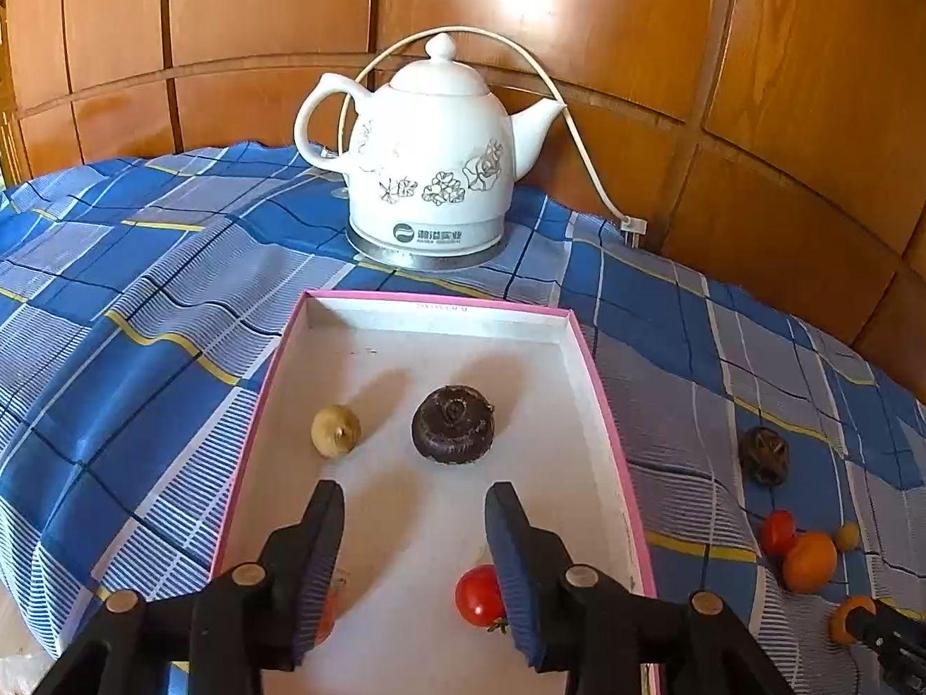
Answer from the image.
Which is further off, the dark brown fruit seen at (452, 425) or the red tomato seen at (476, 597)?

dark brown fruit

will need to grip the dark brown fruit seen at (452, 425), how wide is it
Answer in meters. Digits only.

0.043

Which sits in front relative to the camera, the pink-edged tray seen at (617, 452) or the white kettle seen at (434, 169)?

pink-edged tray

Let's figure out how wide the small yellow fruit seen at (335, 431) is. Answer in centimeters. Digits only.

2.8

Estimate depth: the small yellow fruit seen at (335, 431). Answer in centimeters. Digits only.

21.7

